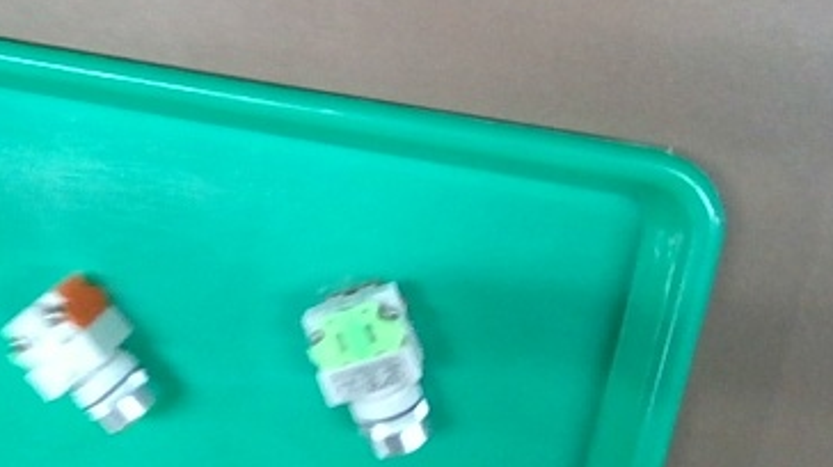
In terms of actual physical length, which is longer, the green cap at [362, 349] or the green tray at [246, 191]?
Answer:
the green tray
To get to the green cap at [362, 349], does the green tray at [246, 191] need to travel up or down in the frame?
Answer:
down
